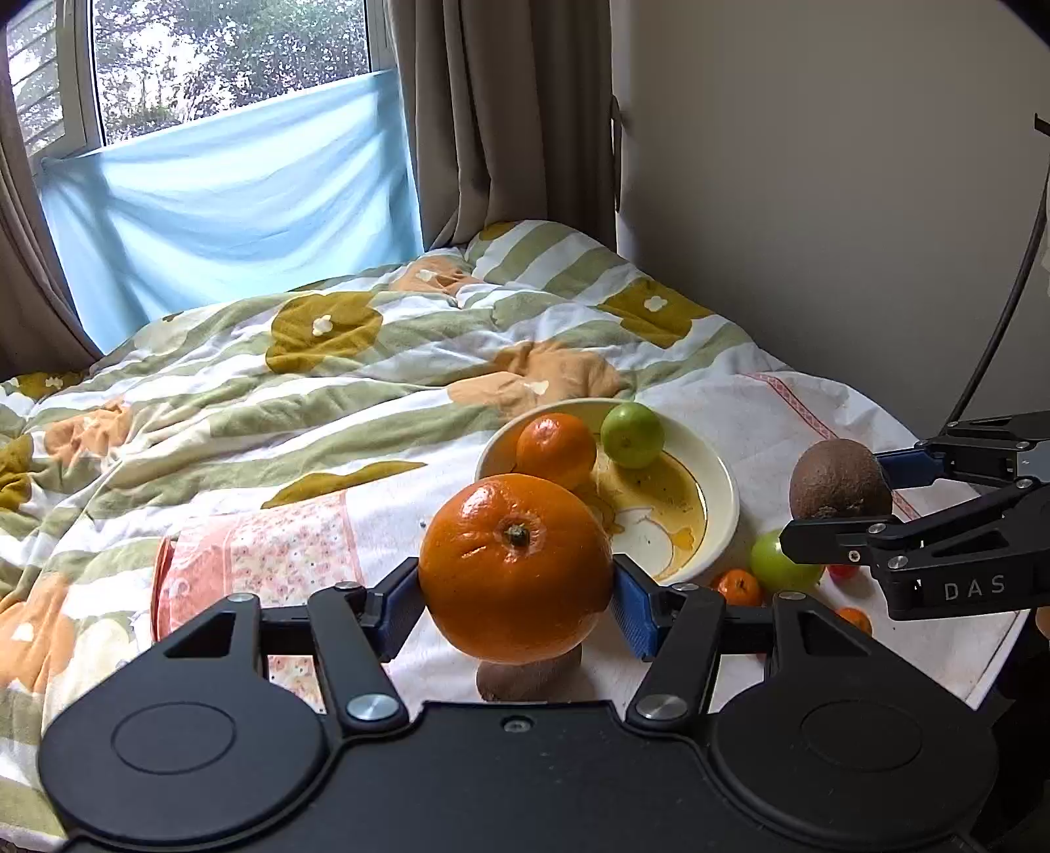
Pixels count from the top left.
Question: Which way should the camera pan to push the cream bowl at column 716, row 505 out of the frame as quickly as possible: right or left?
Answer: left

Question: Turn this picture through a full turn: is the cream bowl at column 716, row 505 then on the left or right of it?
Answer: right

Question: If someone said the big orange at column 517, row 567 is nearer the camera than the green apple at column 632, row 435, would they be wrong or right?
Answer: right

